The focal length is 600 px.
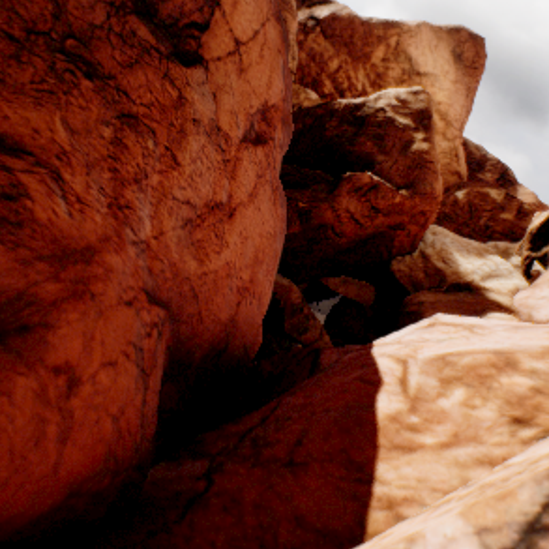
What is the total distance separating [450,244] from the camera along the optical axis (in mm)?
38763

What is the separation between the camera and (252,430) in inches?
453

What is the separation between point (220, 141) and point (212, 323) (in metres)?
4.14

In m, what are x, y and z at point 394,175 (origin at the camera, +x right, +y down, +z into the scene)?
(6.57, -5.63, 32.55)

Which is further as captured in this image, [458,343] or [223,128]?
[223,128]

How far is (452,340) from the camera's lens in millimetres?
12257

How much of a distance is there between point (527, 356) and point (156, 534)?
675 cm

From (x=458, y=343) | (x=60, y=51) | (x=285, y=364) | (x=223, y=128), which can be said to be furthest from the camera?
(x=285, y=364)

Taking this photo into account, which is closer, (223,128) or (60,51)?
(60,51)

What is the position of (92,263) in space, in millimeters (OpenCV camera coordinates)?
(-2484, -207, 8210)

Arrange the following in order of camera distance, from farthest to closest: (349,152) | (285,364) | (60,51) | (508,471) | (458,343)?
1. (349,152)
2. (285,364)
3. (458,343)
4. (60,51)
5. (508,471)

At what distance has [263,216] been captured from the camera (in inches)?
636

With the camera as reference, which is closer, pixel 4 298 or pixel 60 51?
pixel 4 298

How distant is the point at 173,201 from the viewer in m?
11.5

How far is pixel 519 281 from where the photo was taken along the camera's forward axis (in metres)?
35.7

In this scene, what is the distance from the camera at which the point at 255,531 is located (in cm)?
936

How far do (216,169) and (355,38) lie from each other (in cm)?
3789

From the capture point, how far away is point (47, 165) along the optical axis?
26.4 ft

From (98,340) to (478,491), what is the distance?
4868mm

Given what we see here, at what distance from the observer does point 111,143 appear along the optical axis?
31.9 feet

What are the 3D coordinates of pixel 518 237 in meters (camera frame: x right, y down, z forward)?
(19.49, -3.32, 48.27)

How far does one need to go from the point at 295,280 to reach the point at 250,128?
71.7ft

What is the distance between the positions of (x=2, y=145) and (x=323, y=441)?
668 centimetres
